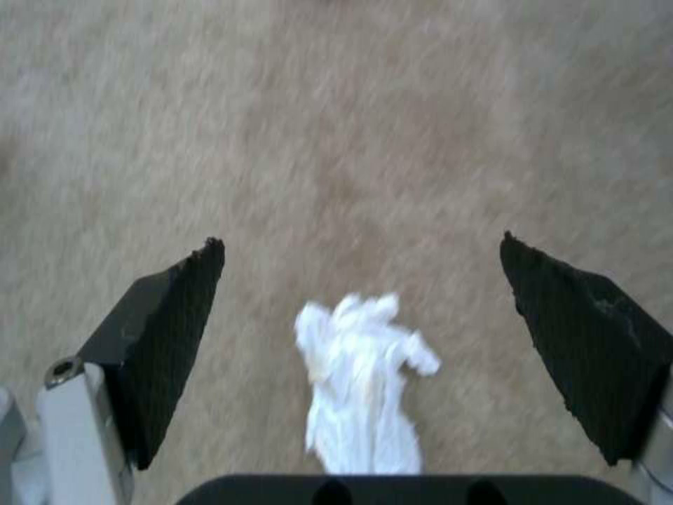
<question>Report the depth difference of the spot at (294, 48) with respect to the tissue located at (360, 379). Round it.</question>
<answer>0.18 m</answer>
<question>Report the depth difference of the spot at (112, 118) with respect to the spot at (83, 451). Round it.</question>
<answer>0.30 m</answer>
<question>Report the depth difference of the spot at (438, 53) with respect to the spot at (460, 412). Round it.</question>
<answer>0.17 m</answer>
<question>The spot at (520, 447): more than 0.49 m from the lens or not? Yes or no?</question>
<answer>No</answer>
<question>How far away from the viewer does the spot at (6, 353) sit? Round it.</question>
<answer>0.26 m</answer>
<question>In three-dimensional space, how far apart are the tissue located at (360, 379) and the spot at (520, 447)? Round it.</question>
<answer>0.12 m</answer>
